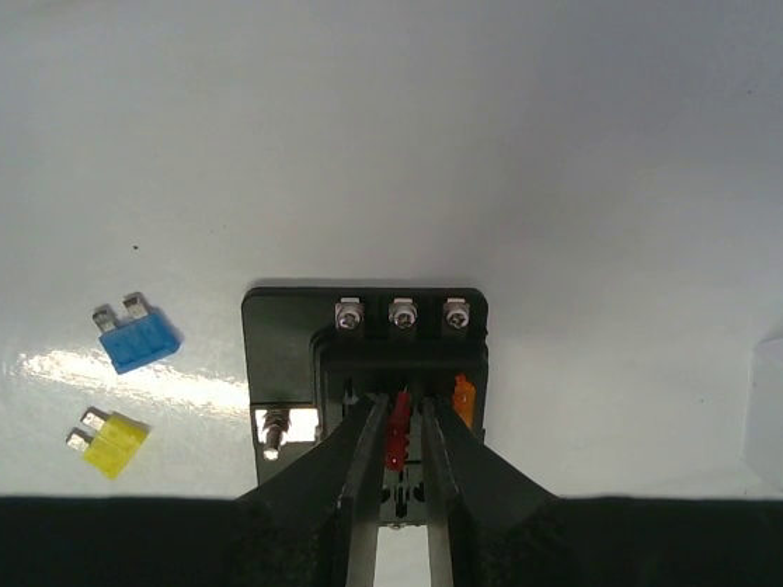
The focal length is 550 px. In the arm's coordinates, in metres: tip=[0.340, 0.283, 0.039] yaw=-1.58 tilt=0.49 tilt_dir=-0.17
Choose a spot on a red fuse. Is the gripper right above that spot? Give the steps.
Red fuse: pixel (399, 424)
Spot straight below the gripper: (392, 406)
Gap right in the picture: about 0.002 m
Gap up in the picture: about -0.005 m
Picture right, in the arm's axes = (cos(yaw), sin(yaw)) = (cos(-1.58), sin(-1.58)) = (-0.009, -1.000)
Picture up, in the arm's axes = (-sin(yaw), cos(yaw)) = (1.000, -0.009)
Move = gap right * picture right + gap up * picture up = 0.002 * (-0.009, -1.000) + (-0.005) * (1.000, -0.009) = (-0.005, -0.002) m
New position = tip + move = (0.340, 0.283) + (-0.005, -0.002) = (0.335, 0.281) m
Distance to move = sqrt((-0.005)^2 + (-0.002)^2) = 0.005 m
Lined up (within 0.02 m)? 0.005 < 0.02, so yes
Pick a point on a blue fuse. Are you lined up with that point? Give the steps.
Blue fuse: pixel (143, 340)
Spot straight below the gripper: (392, 406)
Gap right in the picture: about -0.069 m
Gap up in the picture: about 0.014 m
Picture right, in the arm's axes = (cos(yaw), sin(yaw)) = (cos(-1.58), sin(-1.58)) = (-0.009, -1.000)
Picture up, in the arm's axes = (-sin(yaw), cos(yaw)) = (1.000, -0.009)
Move = gap right * picture right + gap up * picture up = -0.069 * (-0.009, -1.000) + 0.014 * (1.000, -0.009) = (0.015, 0.069) m
New position = tip + move = (0.340, 0.283) + (0.015, 0.069) = (0.355, 0.352) m
Distance to move = sqrt(0.015^2 + 0.069^2) = 0.071 m
Lined up (within 0.02 m)? 0.071 >= 0.02, so no
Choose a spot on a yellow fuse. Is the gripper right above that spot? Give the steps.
Yellow fuse: pixel (118, 438)
Spot straight below the gripper: (392, 406)
Gap right in the picture: about -0.084 m
Gap up in the picture: about -0.018 m
Picture right, in the arm's axes = (cos(yaw), sin(yaw)) = (cos(-1.58), sin(-1.58)) = (-0.009, -1.000)
Picture up, in the arm's axes = (-sin(yaw), cos(yaw)) = (1.000, -0.009)
Move = gap right * picture right + gap up * picture up = -0.084 * (-0.009, -1.000) + (-0.018) * (1.000, -0.009) = (-0.017, 0.084) m
New position = tip + move = (0.340, 0.283) + (-0.017, 0.084) = (0.323, 0.367) m
Distance to move = sqrt((-0.017)^2 + 0.084^2) = 0.086 m
Lined up (within 0.02 m)? 0.086 >= 0.02, so no
